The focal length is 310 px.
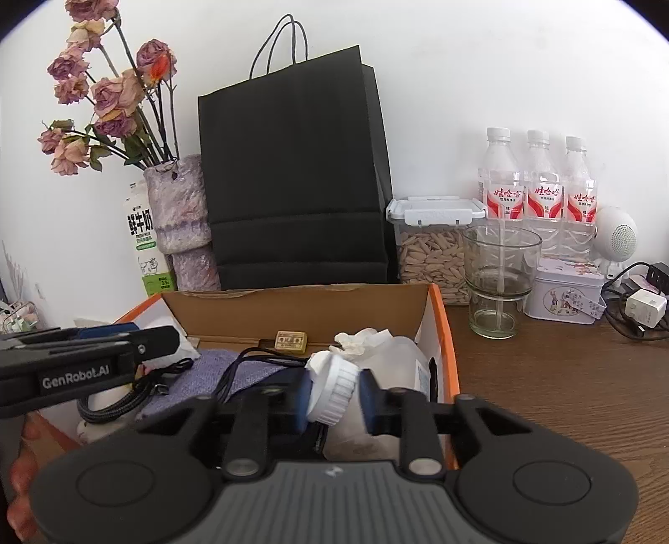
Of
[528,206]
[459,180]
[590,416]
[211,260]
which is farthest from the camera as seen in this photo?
[211,260]

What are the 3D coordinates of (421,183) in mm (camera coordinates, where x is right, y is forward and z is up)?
(125, 423, 174)

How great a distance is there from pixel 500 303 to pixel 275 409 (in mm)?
281

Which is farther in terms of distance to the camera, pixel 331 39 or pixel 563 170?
pixel 331 39

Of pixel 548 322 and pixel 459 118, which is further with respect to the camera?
pixel 459 118

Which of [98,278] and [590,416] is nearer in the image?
[590,416]

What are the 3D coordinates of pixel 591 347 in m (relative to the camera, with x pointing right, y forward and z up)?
(0.280, 0.252, -0.050)

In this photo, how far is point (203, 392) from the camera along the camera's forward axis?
0.609 feet

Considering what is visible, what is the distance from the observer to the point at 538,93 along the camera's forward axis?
30.1 cm

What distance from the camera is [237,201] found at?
0.396 meters

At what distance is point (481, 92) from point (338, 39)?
0.225 meters

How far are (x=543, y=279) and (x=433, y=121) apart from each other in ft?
0.862

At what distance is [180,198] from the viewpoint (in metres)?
0.413

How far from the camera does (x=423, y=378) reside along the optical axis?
0.644ft

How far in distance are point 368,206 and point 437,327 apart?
179mm

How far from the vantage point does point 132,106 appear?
0.972ft

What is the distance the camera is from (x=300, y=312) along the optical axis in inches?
12.52

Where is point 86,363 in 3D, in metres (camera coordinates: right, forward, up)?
(-0.106, 0.099, -0.026)

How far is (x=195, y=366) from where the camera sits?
0.719 feet

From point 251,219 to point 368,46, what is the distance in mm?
317

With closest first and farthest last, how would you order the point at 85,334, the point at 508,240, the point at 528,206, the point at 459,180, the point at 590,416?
the point at 85,334, the point at 590,416, the point at 508,240, the point at 528,206, the point at 459,180

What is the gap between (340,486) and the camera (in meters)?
0.050

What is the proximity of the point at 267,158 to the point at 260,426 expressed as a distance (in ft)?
1.195
